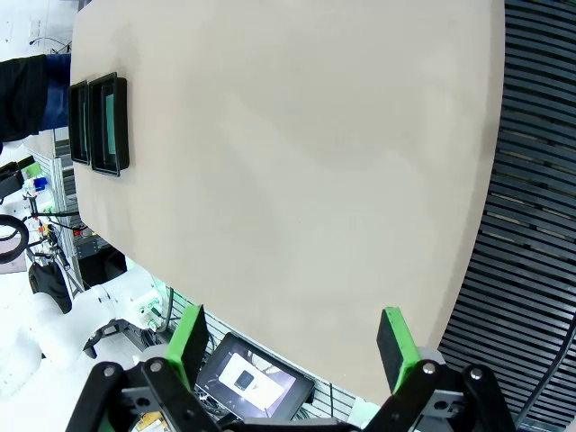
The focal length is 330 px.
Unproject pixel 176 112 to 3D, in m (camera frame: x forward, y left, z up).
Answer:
(0.420, 0.156, 0.158)

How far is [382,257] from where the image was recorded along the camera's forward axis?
0.296 metres

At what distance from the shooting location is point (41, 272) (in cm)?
152.7

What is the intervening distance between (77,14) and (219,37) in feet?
2.011

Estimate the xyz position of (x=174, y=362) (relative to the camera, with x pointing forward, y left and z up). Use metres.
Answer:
(0.093, 0.036, -0.044)

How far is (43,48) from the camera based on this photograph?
207.6 centimetres

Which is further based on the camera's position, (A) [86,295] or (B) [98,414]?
(A) [86,295]

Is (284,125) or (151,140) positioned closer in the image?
(284,125)

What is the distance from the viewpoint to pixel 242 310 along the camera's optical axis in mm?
447

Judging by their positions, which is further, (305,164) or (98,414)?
(305,164)

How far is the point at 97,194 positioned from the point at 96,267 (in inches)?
79.25

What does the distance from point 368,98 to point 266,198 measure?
16.0 centimetres

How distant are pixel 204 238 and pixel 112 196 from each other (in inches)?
12.62

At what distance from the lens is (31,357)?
584 millimetres

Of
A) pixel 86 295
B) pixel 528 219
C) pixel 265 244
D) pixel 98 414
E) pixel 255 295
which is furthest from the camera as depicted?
pixel 86 295

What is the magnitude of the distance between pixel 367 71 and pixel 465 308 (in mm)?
221

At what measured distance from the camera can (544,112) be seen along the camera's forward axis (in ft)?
0.534

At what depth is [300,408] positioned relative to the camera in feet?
1.951

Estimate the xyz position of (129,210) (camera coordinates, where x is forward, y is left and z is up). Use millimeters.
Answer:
(584, 311, 28)

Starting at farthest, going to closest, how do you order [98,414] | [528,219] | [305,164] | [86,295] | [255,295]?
[86,295]
[255,295]
[305,164]
[528,219]
[98,414]

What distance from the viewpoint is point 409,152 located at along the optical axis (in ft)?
0.835

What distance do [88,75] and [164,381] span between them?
30.01 inches

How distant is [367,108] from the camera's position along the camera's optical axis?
26.6 cm
